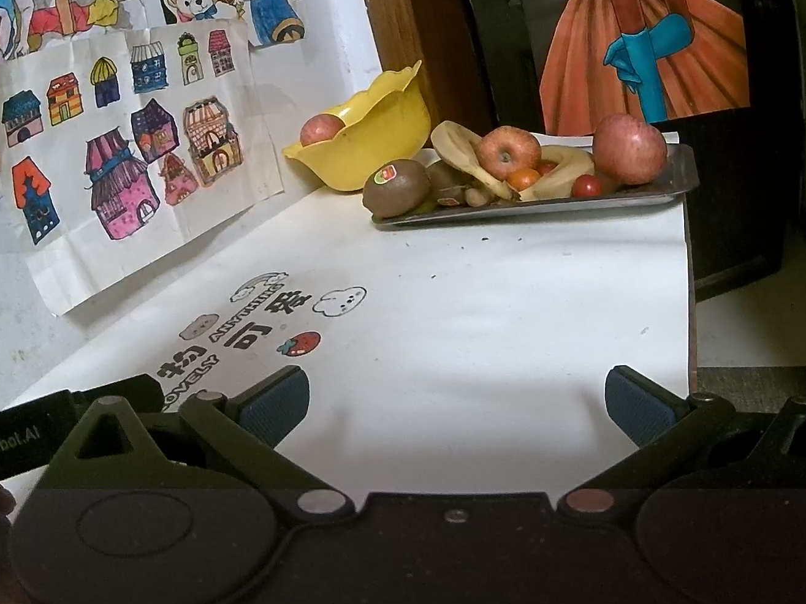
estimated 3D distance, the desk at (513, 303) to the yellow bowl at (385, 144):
33 centimetres
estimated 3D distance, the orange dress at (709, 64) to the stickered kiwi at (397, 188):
94 centimetres
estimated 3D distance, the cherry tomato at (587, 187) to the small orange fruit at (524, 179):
7 centimetres
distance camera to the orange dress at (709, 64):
91 centimetres
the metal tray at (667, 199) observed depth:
33 centimetres
